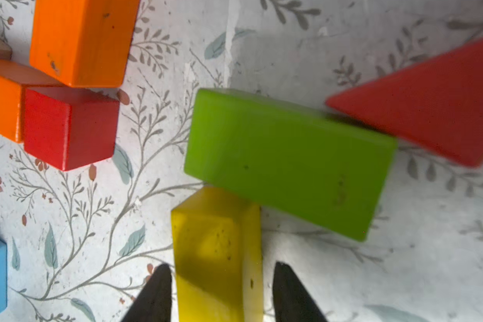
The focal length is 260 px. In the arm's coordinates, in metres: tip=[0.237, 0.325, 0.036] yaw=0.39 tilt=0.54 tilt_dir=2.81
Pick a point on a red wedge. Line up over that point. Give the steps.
Red wedge: at (449, 111)
Where the gripper would land: (228, 277)
Error right in the picture ≈ 0.060 m
Error up in the picture ≈ 0.059 m
Picture right, in the arm's axes = (cos(yaw), sin(yaw)) = (cos(0.39), sin(0.39)) = (0.925, 0.380)
Picture up, in the arm's axes = (-sin(yaw), cos(yaw)) = (-0.380, 0.925)
Move = error right × picture right + error up × picture up = 0.060 × (0.925, 0.380) + 0.059 × (-0.380, 0.925) = (0.033, 0.077) m
New position = tip + move = (0.237, 0.325) + (0.033, 0.077) = (0.270, 0.402) m
Distance to move = √(0.033² + 0.077²) = 0.084 m
Lined up before the move (within 0.02 m)? 0.084 ≥ 0.02, so no
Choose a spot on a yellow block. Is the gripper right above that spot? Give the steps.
Yellow block: at (217, 275)
Where the gripper would land: (228, 277)
Error right in the picture ≈ -0.002 m
Error up in the picture ≈ 0.003 m
Picture right, in the arm's axes = (cos(yaw), sin(yaw)) = (cos(0.39), sin(0.39)) = (0.925, 0.380)
Picture up, in the arm's axes = (-sin(yaw), cos(yaw)) = (-0.380, 0.925)
Move = error right × picture right + error up × picture up = -0.002 × (0.925, 0.380) + 0.003 × (-0.380, 0.925) = (-0.003, 0.002) m
New position = tip + move = (0.237, 0.325) + (-0.003, 0.002) = (0.234, 0.327) m
Distance to move = √((-0.003)² + 0.002²) = 0.004 m
Lined up (within 0.02 m)? 0.004 < 0.02, so yes
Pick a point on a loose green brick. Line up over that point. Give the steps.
Loose green brick: at (288, 162)
Where the gripper would land: (228, 277)
Error right in the picture ≈ 0.022 m
Error up in the picture ≈ 0.043 m
Picture right, in the arm's axes = (cos(yaw), sin(yaw)) = (cos(0.39), sin(0.39)) = (0.925, 0.380)
Picture up, in the arm's axes = (-sin(yaw), cos(yaw)) = (-0.380, 0.925)
Move = error right × picture right + error up × picture up = 0.022 × (0.925, 0.380) + 0.043 × (-0.380, 0.925) = (0.004, 0.048) m
New position = tip + move = (0.237, 0.325) + (0.004, 0.048) = (0.241, 0.373) m
Distance to move = √(0.004² + 0.048²) = 0.048 m
Lined up before the move (within 0.02 m)? 0.048 ≥ 0.02, so no
